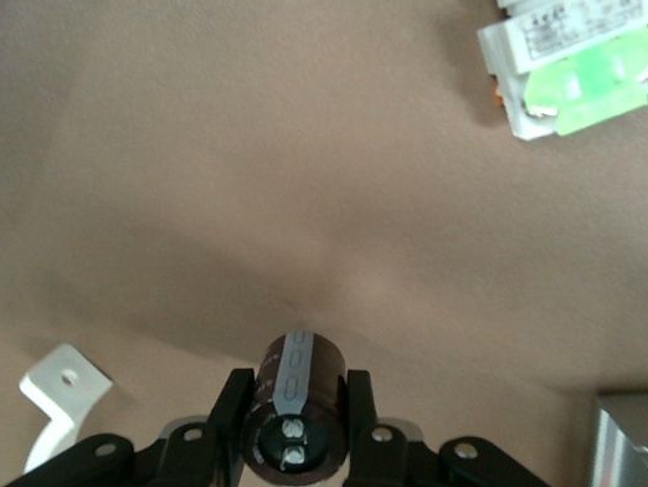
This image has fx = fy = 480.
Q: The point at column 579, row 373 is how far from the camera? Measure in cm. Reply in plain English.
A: Looks like 19 centimetres.
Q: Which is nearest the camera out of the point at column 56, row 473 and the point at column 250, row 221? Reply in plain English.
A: Pretty sure it's the point at column 56, row 473.
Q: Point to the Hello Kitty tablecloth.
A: This photo doesn't show any Hello Kitty tablecloth.
